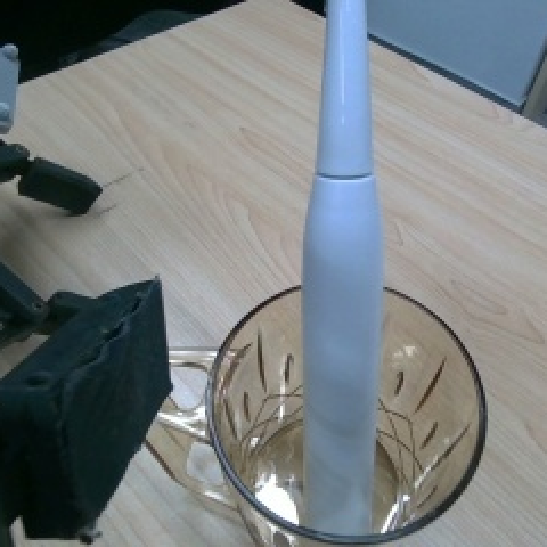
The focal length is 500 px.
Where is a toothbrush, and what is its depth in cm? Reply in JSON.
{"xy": [338, 283], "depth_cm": 13.4}
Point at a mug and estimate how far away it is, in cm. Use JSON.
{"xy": [438, 395], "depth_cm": 16.5}
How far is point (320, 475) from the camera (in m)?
0.165
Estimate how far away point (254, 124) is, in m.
0.375
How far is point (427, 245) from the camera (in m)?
0.311
